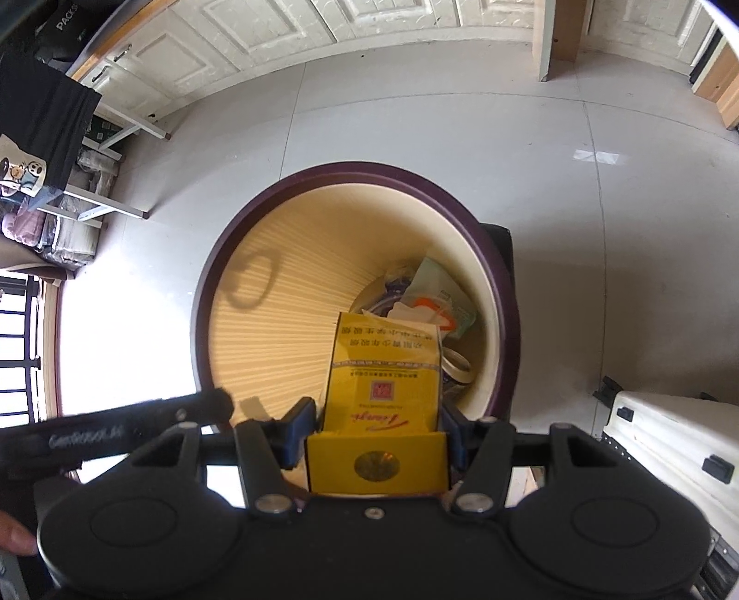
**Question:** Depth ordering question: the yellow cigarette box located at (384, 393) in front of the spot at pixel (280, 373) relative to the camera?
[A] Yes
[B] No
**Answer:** [A] Yes

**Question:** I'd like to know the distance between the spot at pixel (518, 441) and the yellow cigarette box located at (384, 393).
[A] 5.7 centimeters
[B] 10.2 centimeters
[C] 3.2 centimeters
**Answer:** [A] 5.7 centimeters

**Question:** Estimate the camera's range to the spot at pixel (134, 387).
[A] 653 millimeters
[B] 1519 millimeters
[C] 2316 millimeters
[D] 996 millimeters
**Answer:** [D] 996 millimeters

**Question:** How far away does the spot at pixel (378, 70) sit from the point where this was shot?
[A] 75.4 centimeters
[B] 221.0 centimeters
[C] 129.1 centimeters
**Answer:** [A] 75.4 centimeters

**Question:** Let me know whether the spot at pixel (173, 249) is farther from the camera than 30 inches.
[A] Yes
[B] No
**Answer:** [A] Yes

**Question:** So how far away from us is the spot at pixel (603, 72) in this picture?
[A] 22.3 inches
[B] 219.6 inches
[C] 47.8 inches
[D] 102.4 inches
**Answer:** [A] 22.3 inches

